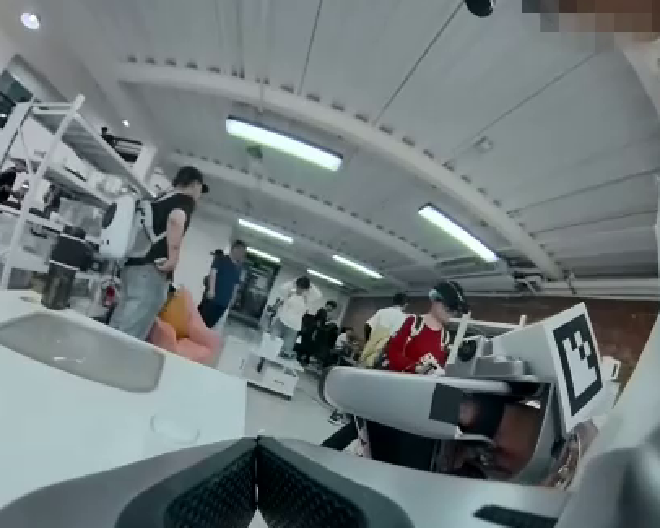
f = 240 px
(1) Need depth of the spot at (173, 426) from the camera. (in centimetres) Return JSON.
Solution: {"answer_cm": 27.3}
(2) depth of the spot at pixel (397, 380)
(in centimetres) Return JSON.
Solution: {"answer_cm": 12.3}
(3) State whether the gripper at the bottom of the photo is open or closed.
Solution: The gripper is closed, with its two fingers meeting in the middle.
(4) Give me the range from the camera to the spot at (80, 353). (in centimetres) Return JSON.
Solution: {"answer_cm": 30.1}
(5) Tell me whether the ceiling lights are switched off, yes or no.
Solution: No, the ceiling lights are on.
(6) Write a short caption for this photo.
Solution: Gripper's view of a busy indoor workspace
